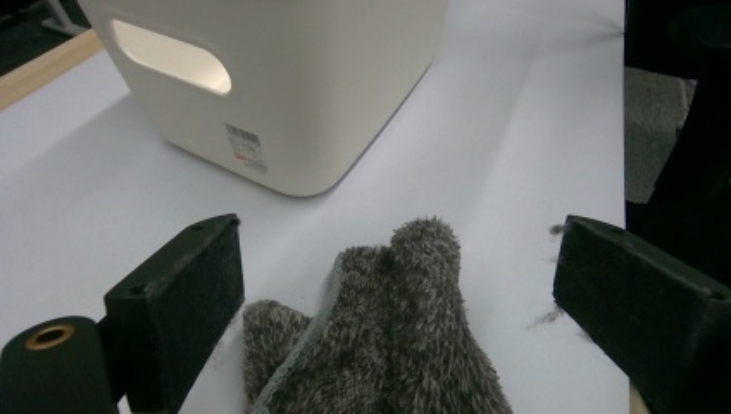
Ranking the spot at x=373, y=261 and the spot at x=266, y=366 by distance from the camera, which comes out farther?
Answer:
The spot at x=373, y=261.
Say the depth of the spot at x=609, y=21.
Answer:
About 44.0 cm.
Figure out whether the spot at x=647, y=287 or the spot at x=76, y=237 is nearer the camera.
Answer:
The spot at x=647, y=287.
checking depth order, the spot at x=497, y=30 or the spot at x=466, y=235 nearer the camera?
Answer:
The spot at x=466, y=235.
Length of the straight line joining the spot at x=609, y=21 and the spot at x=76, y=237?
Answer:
About 57.3 cm.
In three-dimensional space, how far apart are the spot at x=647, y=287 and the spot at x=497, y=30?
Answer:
About 42.7 cm.
